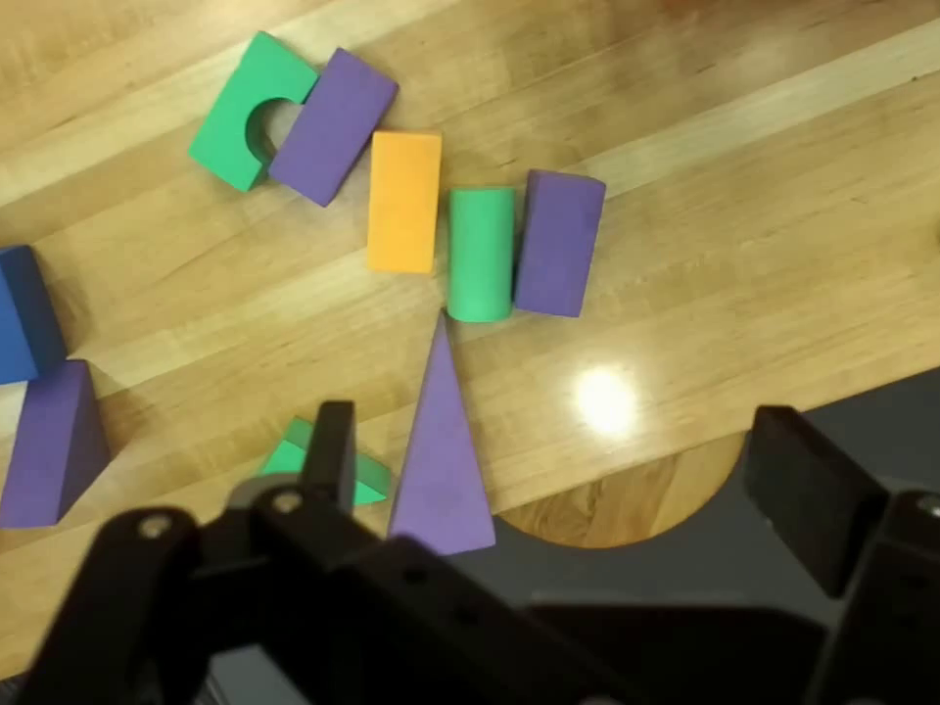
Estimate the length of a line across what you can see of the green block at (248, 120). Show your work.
True size ≈ 7.6 cm
Edge pixels: (217, 175), (289, 50)
Size in the image = sqrt((289 - 217)^2 + (175 - 50)^2) = 144 px
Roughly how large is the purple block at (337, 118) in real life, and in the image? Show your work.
True size ≈ 7.5 cm
Edge pixels: (296, 190), (369, 66)
Size in the image = sqrt((369 - 296)^2 + (190 - 66)^2) = 144 px
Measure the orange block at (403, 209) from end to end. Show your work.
True size ≈ 7.3 cm
Edge pixels: (400, 272), (407, 134)
Size in the image = sqrt((407 - 400)^2 + (272 - 134)^2) = 138 px
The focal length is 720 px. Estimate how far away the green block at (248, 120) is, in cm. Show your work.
Distance = focal length * true size / size in the image = 720 * 7.6 / 144 = 38.0 cm
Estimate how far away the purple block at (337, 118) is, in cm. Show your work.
Distance = focal length * true size / size in the image = 720 * 7.5 / 144 = 37.5 cm
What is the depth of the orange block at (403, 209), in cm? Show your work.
Distance = focal length * true size / size in the image = 720 * 7.3 / 138 = 38.1 cm
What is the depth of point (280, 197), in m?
0.43
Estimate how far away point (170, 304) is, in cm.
45.1
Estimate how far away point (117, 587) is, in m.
0.09
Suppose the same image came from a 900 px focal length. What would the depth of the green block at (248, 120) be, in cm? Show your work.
Distance = focal length * true size / size in the image = 900 * 7.6 / 144 = 47.5 cm
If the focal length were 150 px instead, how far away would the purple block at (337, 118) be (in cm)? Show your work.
Distance = focal length * true size / size in the image = 150 * 7.5 / 144 = 7.8 cm
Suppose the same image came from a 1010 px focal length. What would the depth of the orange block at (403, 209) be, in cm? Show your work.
Distance = focal length * true size / size in the image = 1010 * 7.3 / 138 = 53.4 cm
